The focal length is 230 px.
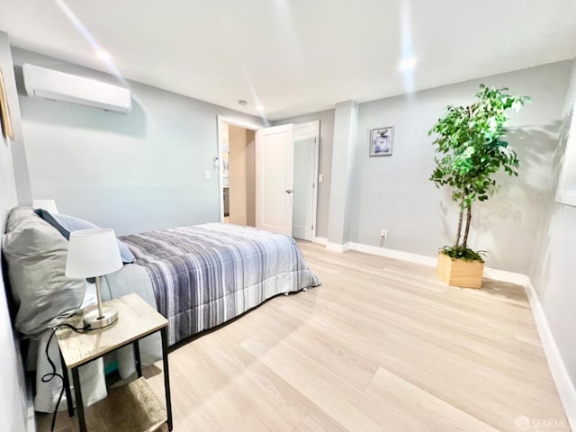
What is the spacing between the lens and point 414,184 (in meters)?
3.22

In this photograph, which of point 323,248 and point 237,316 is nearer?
point 237,316

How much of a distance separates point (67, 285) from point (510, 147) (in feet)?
12.8

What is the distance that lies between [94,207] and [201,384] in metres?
2.44

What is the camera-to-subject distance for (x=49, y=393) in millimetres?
1041

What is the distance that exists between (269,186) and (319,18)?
112 inches

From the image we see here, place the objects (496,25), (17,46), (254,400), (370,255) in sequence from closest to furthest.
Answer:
(254,400)
(496,25)
(17,46)
(370,255)

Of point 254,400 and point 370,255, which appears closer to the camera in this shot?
point 254,400

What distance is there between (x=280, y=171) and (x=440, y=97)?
2.48 meters

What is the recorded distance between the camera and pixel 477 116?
7.61 ft

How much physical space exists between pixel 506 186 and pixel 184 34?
3589 mm

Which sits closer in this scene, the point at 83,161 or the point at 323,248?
the point at 83,161

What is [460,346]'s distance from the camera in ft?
5.36

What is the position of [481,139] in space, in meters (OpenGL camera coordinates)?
(1.88, 0.74, -2.27)

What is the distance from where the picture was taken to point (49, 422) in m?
1.07

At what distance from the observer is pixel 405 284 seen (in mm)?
2596

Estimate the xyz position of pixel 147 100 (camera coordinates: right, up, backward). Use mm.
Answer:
(-1800, 1478, -2980)

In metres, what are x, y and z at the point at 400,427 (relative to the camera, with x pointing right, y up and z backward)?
(0.53, -0.99, -1.09)

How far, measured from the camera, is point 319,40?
200cm

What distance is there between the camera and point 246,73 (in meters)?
2.62

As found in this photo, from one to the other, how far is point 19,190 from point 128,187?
0.90 metres

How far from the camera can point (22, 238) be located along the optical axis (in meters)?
0.99

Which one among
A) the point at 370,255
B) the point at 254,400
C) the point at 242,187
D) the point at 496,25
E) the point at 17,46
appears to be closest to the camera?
the point at 254,400
